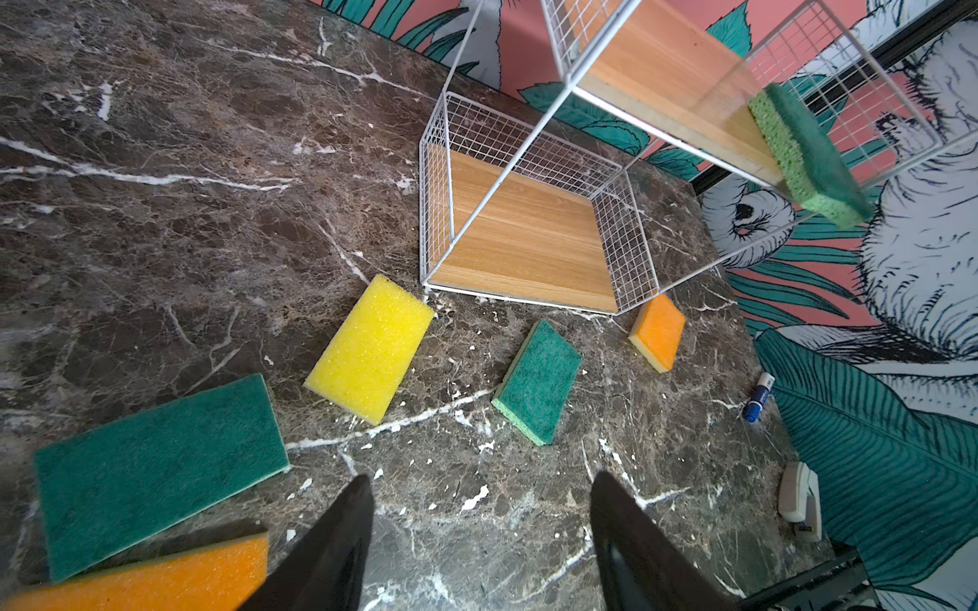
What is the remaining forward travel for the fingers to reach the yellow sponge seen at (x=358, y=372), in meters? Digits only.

0.18

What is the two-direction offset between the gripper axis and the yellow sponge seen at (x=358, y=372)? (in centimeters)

left by 10 and down by 10

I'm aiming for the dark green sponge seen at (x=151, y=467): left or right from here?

left

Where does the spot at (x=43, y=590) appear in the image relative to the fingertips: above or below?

Below.

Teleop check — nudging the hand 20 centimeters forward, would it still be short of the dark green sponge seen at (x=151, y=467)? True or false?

False.

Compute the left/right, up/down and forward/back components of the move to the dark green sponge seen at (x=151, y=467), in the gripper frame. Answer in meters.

left by 0.20, down by 0.10 and forward by 0.09

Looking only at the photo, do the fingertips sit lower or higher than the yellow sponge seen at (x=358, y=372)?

Lower.

